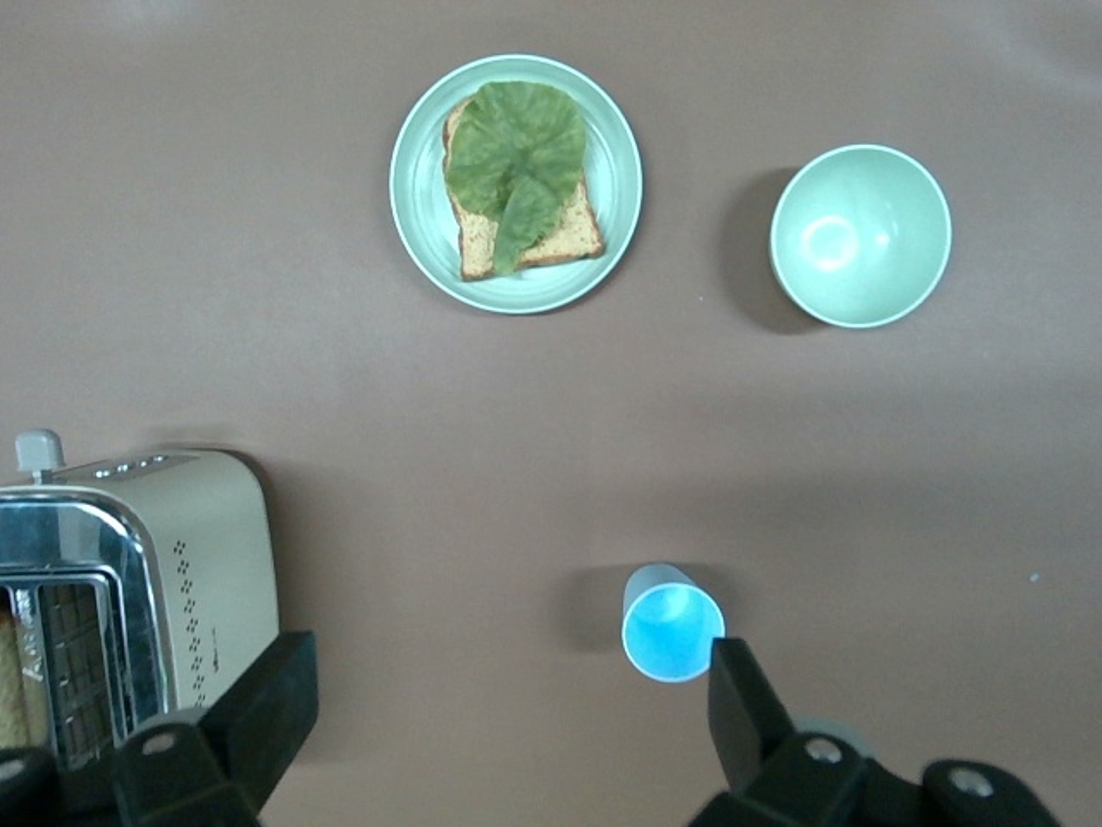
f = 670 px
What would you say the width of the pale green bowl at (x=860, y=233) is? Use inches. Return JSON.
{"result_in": 5.3}

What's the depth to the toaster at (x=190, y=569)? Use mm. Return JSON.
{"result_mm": 439}

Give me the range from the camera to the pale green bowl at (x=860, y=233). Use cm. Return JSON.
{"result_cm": 53.7}

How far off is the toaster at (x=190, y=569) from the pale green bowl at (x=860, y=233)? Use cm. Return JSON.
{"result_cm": 55.8}

